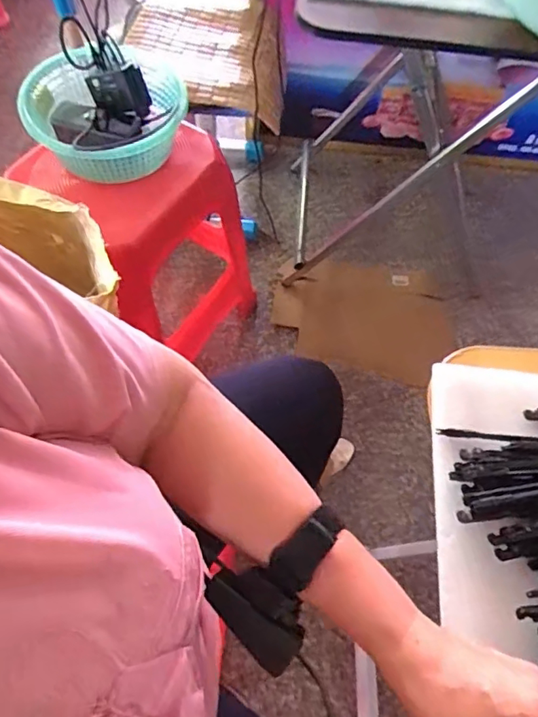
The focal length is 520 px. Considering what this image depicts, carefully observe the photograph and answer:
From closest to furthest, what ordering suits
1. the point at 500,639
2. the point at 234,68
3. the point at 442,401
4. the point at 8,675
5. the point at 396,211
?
the point at 8,675 → the point at 500,639 → the point at 442,401 → the point at 234,68 → the point at 396,211

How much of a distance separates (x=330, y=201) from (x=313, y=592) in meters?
1.237

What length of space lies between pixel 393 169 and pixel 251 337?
714 millimetres

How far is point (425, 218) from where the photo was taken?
4.469ft

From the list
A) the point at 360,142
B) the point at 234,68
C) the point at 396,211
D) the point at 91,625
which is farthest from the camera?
the point at 360,142

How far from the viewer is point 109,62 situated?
2.795ft

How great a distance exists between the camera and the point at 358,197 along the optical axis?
4.742 feet

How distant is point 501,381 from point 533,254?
44.28 inches

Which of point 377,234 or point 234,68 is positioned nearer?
point 234,68

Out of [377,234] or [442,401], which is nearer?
[442,401]

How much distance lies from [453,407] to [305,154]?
47.04 inches

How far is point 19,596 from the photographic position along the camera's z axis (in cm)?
17.9

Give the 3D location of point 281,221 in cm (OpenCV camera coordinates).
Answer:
(3.5, -37.7, 142.2)

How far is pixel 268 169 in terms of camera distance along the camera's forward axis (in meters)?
1.463

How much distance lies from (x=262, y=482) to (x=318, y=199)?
1198 mm

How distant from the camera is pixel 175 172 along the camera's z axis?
3.041ft

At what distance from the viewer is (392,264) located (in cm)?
134.5

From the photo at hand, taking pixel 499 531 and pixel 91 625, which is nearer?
pixel 91 625

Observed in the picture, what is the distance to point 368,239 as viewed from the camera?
135.2 centimetres

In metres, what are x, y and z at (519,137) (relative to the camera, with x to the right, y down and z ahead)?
(0.706, -0.623, 1.459)

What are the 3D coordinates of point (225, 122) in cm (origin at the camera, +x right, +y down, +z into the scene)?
(-12.8, -69.4, 152.1)

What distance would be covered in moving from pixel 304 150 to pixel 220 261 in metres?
0.401

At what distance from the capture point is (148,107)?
2.806ft
